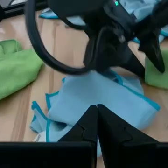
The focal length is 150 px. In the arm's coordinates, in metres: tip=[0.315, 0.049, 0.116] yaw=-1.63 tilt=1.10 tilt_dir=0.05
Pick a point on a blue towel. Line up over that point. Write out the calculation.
Blue towel: at (99, 100)
Spot straight below the gripper: (108, 160)
Offset right in the image ≈ -0.001 m
Offset up in the image ≈ 0.071 m
Image right, in the arm's axes = (cos(yaw), sin(yaw)) = (cos(-1.63), sin(-1.63)) = (-0.059, -0.998)
Image up, in the arm's axes = (-sin(yaw), cos(yaw)) = (0.998, -0.059)
Move = offset right × image right + offset up × image up = -0.001 × (-0.059, -0.998) + 0.071 × (0.998, -0.059) = (0.071, -0.003) m
Target = tip + move = (0.315, 0.049) + (0.071, -0.003) = (0.386, 0.046) m
Distance to move = √(0.071² + (-0.003)²) = 0.071 m
Lined up before moving (within 0.02 m)? 0.071 ≥ 0.02, so no
